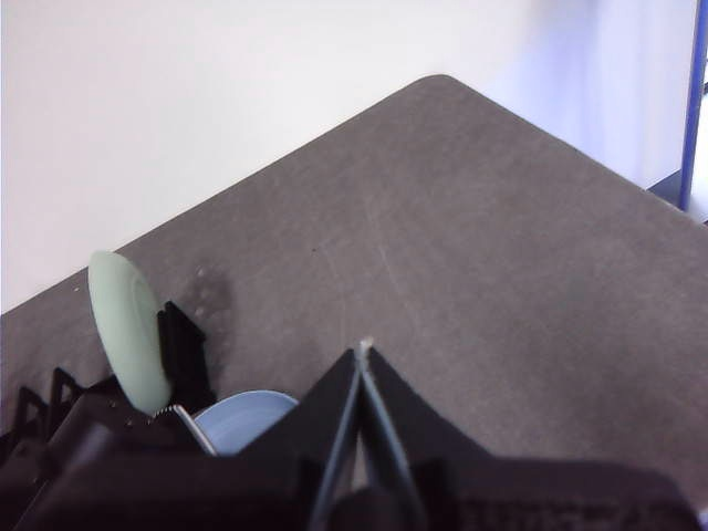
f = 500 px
[request] How far does the camera sit from the table near <465, 232>? Use millimetres.
[reply] 634
[request] Is the green plate near <128, 333> farther from the camera than point <450, 159>, or is it the other way around?
[reply] point <450, 159>
[request] What is the true 3D distance from the table near <465, 232> to the green plate near <128, 333>? Use millimetres.
[reply] 401
[request] From the camera's point of view, which is nearer: point <628, 426> or point <449, 183>?
[reply] point <628, 426>
[request] Say which is more distant from the camera: point <690, 436> or point <363, 371>.
[reply] point <690, 436>
[request] For this image, determine the depth of point <575, 219>. Use millimetres.
[reply] 592
[request] Depth estimate for point <511, 312>, please. Use millimetres.
[reply] 536
